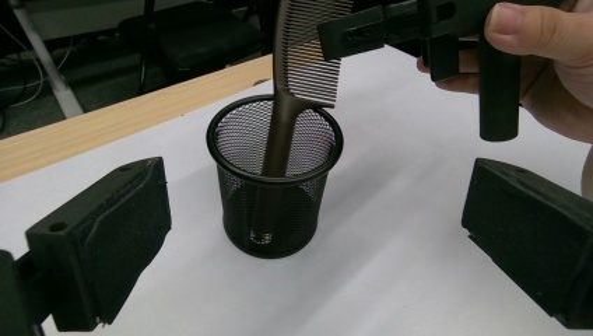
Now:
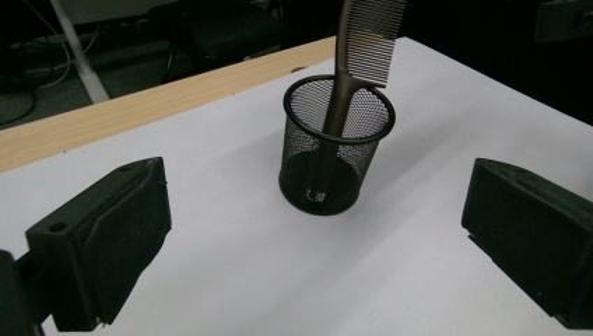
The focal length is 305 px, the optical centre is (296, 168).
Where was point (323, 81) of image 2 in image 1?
[262, 103]
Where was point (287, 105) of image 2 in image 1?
[210, 139]
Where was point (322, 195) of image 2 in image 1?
[268, 236]
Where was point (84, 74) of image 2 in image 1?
[58, 91]
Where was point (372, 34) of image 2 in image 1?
[318, 44]
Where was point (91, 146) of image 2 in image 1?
[3, 186]
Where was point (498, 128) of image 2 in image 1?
[478, 139]
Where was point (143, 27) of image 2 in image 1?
[122, 39]
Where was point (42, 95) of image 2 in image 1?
[14, 115]
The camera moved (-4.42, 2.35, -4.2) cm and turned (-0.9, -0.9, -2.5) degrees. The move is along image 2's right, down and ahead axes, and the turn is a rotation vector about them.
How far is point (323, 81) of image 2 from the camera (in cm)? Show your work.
Same point in image 1: (262, 103)
Lens distortion: small
Corrected for the turn = (262, 103) rotated by (0.9, 0.9, 2.5) degrees = (270, 97)
Shift in x = 270 - 323 = -53 px
Pixels from centre = 270 - 296 = -26 px
Depth = (focal length * move right - pixels from centre * move ahead) / shift = (305 * (-4.42) - (-26) * (-4.2)) / (-53) = (-1348.1 - 109.2) / (-53) = -1457.3 / (-53) = 27.5 cm
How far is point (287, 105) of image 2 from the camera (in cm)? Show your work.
Same point in image 1: (210, 139)
Lens distortion: small
Corrected for the turn = (210, 139) rotated by (0.9, 0.9, 2.5) degrees = (216, 131)
Shift in x = 216 - 287 = -71 px
Pixels from centre = 216 - 296 = -80 px
Depth = (focal length * move right - pixels from centre * move ahead) / shift = (305 * (-4.42) - (-80) * (-4.2)) / (-71) = (-1348.1 - 336) / (-71) = -1684.1 / (-71) = 23.7 cm
